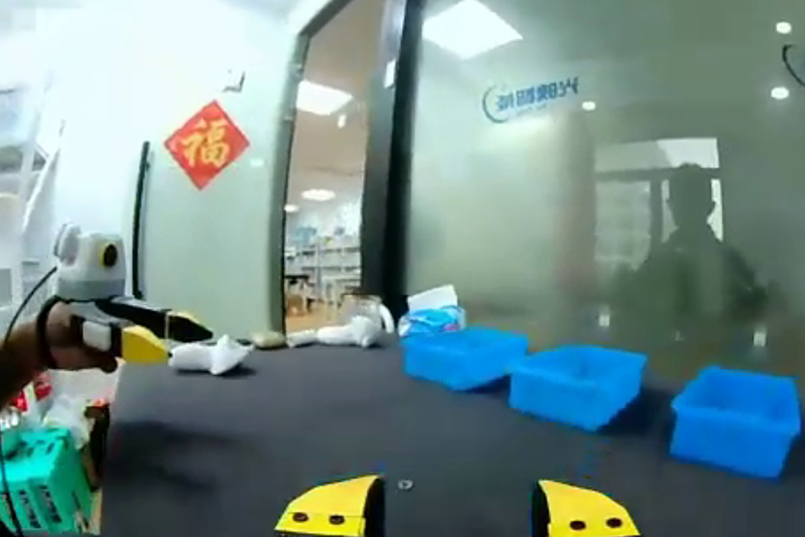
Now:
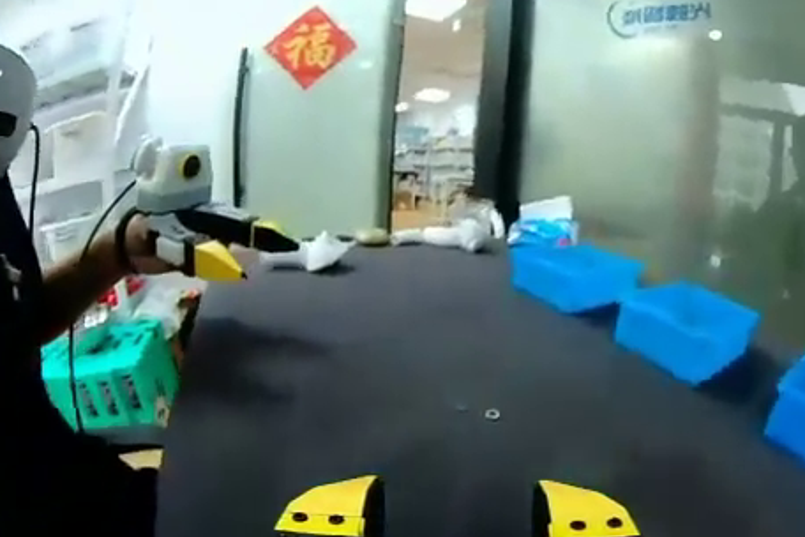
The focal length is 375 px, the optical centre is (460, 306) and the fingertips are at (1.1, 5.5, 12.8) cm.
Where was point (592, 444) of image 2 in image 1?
[506, 494]
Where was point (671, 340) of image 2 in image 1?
[565, 396]
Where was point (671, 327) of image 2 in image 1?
[564, 385]
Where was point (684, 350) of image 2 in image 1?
[578, 402]
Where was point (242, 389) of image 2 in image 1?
[167, 480]
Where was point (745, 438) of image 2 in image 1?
[654, 462]
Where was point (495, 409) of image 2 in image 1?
[408, 479]
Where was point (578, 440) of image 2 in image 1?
[492, 494]
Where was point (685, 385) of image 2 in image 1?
[584, 433]
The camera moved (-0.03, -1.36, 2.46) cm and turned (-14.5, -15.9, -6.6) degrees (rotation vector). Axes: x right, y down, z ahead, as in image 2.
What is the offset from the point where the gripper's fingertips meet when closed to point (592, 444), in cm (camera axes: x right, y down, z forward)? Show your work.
Match in image 1: (506, 494)
Lens distortion: too large to triangulate
Depth by eye ≈ 22.4 cm
Right of the camera ≈ 8.7 cm
Down from the camera ≈ 9.1 cm
Offset = (right, down, depth) - fingertips = (8.7, 9.1, 22.4) - (1.1, 5.5, 12.8) = (7.6, 3.6, 9.6) cm
Between the fingers? no
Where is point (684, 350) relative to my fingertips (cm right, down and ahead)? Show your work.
Match in image 1: (578, 402)
Lens distortion: noticeable, but triangulation still works here
Corrected for the turn = (578, 402) rotated by (14.5, 15.9, 6.6) degrees = (691, 331)
Disparity in y = 331 - 350 = -19 px
Pixels from centre = 331 - 306 = 25 px
Depth = (focal length * move down - pixels from centre * move ahead) / disparity = (375 * (-1.36) - 25 * 2.46) / (-19) = (-510 - 61.5) / (-19) = -571.5 / (-19) = 30.1 cm
Right of the camera ≈ 20.7 cm
Down from the camera ≈ 4.1 cm
Offset = (right, down, depth) - fingertips = (20.7, 4.1, 30.1) - (1.1, 5.5, 12.8) = (19.6, -1.4, 17.3) cm
Between the fingers? no
